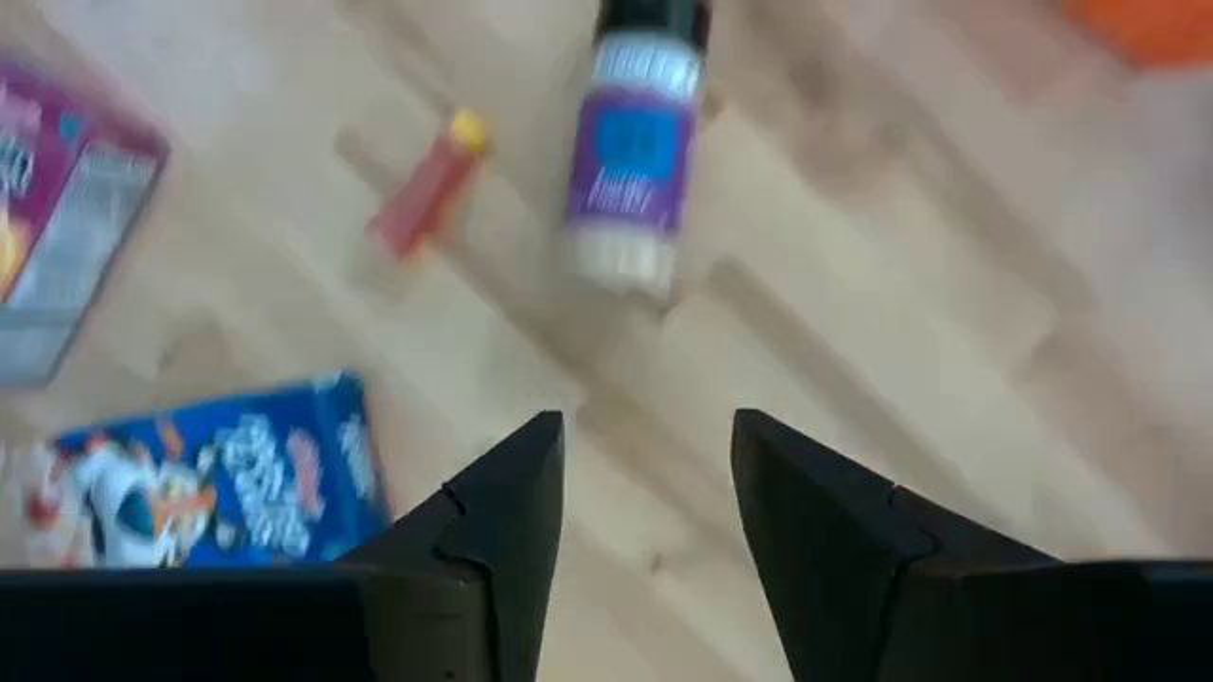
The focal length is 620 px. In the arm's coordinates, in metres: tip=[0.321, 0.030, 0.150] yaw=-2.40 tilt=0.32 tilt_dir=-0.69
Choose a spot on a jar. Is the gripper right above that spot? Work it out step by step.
Jar: pixel (635, 141)
Where the gripper would land: (645, 364)
Gap right in the picture: about -0.005 m
Gap up in the picture: about 0.083 m
Picture right, in the arm's axes = (cos(yaw), sin(yaw)) = (cos(-2.40), sin(-2.40)) = (-0.737, -0.675)
Picture up, in the arm's axes = (-sin(yaw), cos(yaw)) = (0.675, -0.737)
Move = gap right * picture right + gap up * picture up = -0.005 * (-0.737, -0.675) + 0.083 * (0.675, -0.737) = (0.060, -0.058) m
Target = tip + move = (0.321, 0.030) + (0.060, -0.058) = (0.381, -0.028) m
Length of the move = sqrt(0.060^2 + (-0.058)^2) = 0.083 m
Lined up (within 0.02 m)? 0.083 >= 0.02, so no
